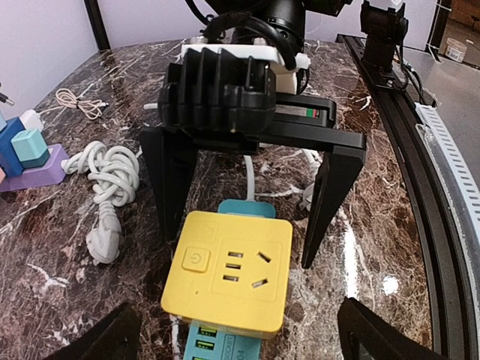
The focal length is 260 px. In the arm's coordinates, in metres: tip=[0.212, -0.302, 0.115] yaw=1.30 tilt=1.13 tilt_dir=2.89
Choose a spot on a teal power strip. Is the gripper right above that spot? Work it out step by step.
Teal power strip: pixel (207, 344)
Going straight down, the gripper lands at: (241, 323)
Gap right in the image ≈ -0.026 m
Gap up in the image ≈ -0.005 m
Image right, in the arm's axes = (cos(yaw), sin(yaw)) = (cos(1.30), sin(1.30)) = (0.267, 0.964)
Image up, in the arm's axes = (-sin(yaw), cos(yaw)) = (-0.964, 0.267)
Move = gap right × image right + gap up × image up = -0.026 × (0.267, 0.964) + (-0.005) × (-0.964, 0.267) = (-0.002, -0.026) m
New position = tip + move = (0.212, -0.302) + (-0.002, -0.026) = (0.210, -0.328) m
Distance to move = √((-0.002)² + (-0.026)²) = 0.026 m
Lined up (within 0.02 m)? 0.026 ≥ 0.02, so no
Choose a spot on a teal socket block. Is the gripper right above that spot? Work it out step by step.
Teal socket block: pixel (28, 144)
Going straight down, the gripper lands at: (241, 323)
Gap right in the image ≈ -0.254 m
Gap up in the image ≈ 0.176 m
Image right, in the arm's axes = (cos(yaw), sin(yaw)) = (cos(1.30), sin(1.30)) = (0.267, 0.964)
Image up, in the arm's axes = (-sin(yaw), cos(yaw)) = (-0.964, 0.267)
Move = gap right × image right + gap up × image up = -0.254 × (0.267, 0.964) + 0.176 × (-0.964, 0.267) = (-0.237, -0.198) m
New position = tip + move = (0.212, -0.302) + (-0.237, -0.198) = (-0.025, -0.500) m
Distance to move = √((-0.237)² + (-0.198)²) = 0.309 m
Lined up (within 0.02 m)? 0.309 ≥ 0.02, so no
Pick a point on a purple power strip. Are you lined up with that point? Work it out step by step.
Purple power strip: pixel (50, 174)
Going straight down, the gripper lands at: (241, 323)
Gap right in the image ≈ -0.247 m
Gap up in the image ≈ 0.171 m
Image right, in the arm's axes = (cos(yaw), sin(yaw)) = (cos(1.30), sin(1.30)) = (0.267, 0.964)
Image up, in the arm's axes = (-sin(yaw), cos(yaw)) = (-0.964, 0.267)
Move = gap right × image right + gap up × image up = -0.247 × (0.267, 0.964) + 0.171 × (-0.964, 0.267) = (-0.231, -0.192) m
New position = tip + move = (0.212, -0.302) + (-0.231, -0.192) = (-0.019, -0.494) m
Distance to move = √((-0.231)² + (-0.192)²) = 0.300 m
Lined up (within 0.02 m)? 0.300 ≥ 0.02, so no
